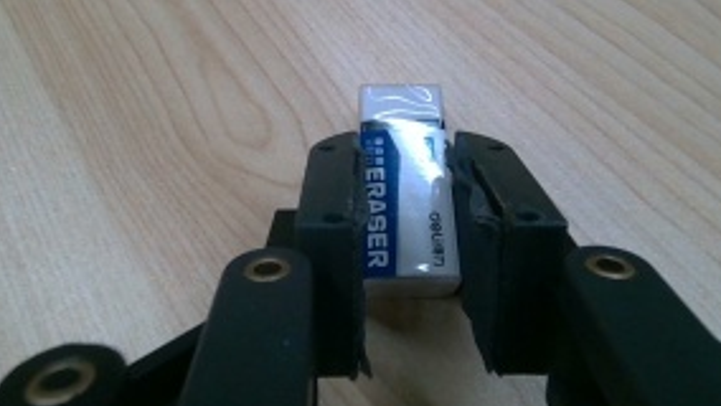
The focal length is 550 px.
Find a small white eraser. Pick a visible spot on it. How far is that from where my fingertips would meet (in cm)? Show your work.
Where the fingertips would meet: pixel (405, 171), depth: about 11.2 cm
Small white eraser: pixel (407, 204), depth: about 8.6 cm
Forward = object depth - fingertip depth = 8.6 - 11.2 = -2.6 cm
Right of the fingertips: about -0.2 cm
Down from the fingertips: about 0.4 cm
Straight-line distance = sqrt(forward^2 + right^2 + down^2) = sqrt((-2.6)^2 + (-0.2)^2 + 0.4^2) = 2.6 cm
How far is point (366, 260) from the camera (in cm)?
8.2
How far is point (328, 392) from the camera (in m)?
0.097
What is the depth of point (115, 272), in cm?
10.8
